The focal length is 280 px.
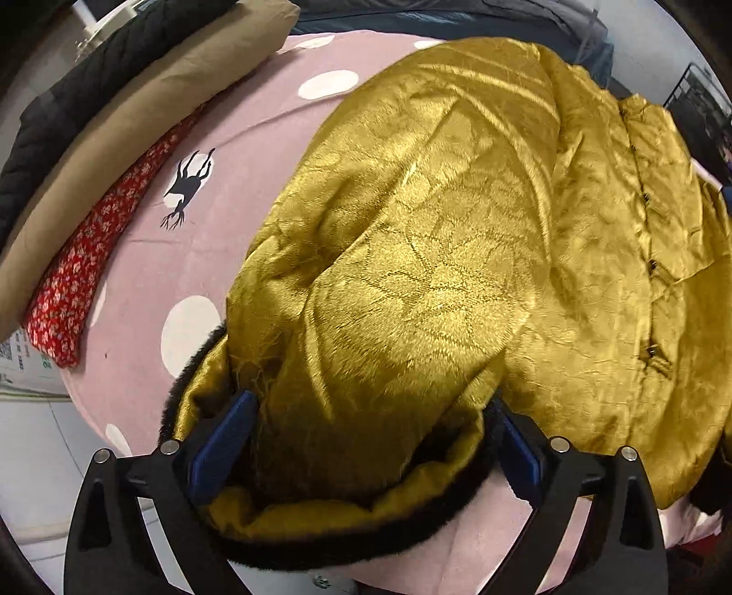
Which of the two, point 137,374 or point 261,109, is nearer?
point 137,374

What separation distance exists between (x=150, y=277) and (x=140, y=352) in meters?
0.070

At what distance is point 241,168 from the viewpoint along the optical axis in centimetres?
21.5

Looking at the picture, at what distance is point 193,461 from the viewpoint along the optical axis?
0.062 m

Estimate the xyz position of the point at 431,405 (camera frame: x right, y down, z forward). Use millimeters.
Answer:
(22, 32, 84)

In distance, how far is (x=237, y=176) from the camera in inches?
8.37

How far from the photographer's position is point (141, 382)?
0.185 m

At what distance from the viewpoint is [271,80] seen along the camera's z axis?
25.5cm

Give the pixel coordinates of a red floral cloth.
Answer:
(92, 247)

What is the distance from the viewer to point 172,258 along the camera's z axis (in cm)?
20.3

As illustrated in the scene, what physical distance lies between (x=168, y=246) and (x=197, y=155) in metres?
0.116

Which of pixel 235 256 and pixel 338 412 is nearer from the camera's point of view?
pixel 338 412

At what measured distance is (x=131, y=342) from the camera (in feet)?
0.637

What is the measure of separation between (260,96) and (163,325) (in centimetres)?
27.5

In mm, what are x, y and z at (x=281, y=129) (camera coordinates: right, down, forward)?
(-80, -169, 221)

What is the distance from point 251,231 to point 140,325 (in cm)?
14.2

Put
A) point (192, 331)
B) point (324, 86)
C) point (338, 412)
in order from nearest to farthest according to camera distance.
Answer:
point (338, 412) < point (192, 331) < point (324, 86)

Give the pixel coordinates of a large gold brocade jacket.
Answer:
[435, 256]

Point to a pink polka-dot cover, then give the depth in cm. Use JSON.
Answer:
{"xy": [151, 256], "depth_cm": 21.0}

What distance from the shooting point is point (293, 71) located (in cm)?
25.4

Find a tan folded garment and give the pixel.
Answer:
(124, 119)
